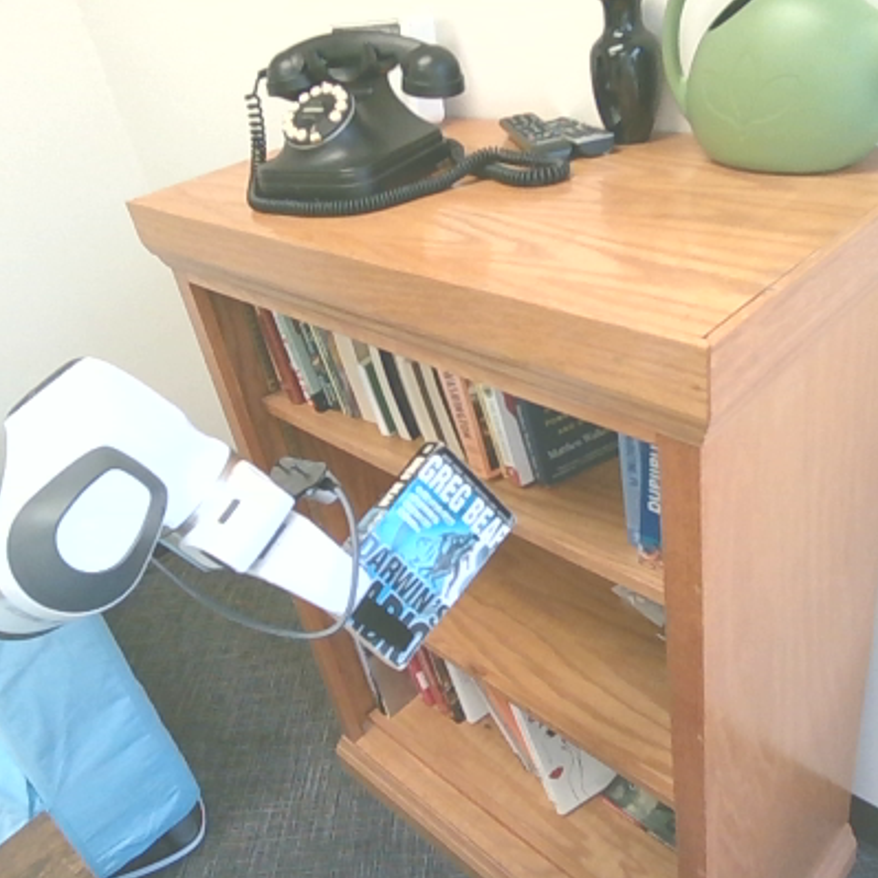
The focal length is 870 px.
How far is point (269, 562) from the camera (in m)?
0.608
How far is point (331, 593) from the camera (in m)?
0.619
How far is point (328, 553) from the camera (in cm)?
61.9
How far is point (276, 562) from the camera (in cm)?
60.8
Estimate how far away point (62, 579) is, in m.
0.536
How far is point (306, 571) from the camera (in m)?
0.611
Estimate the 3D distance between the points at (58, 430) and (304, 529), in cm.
17.4
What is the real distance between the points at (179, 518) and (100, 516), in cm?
7.3
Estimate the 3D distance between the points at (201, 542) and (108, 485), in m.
0.086
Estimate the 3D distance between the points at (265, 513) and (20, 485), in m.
0.153
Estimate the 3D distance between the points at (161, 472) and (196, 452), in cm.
3.2
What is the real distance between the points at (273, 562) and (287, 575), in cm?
1.3
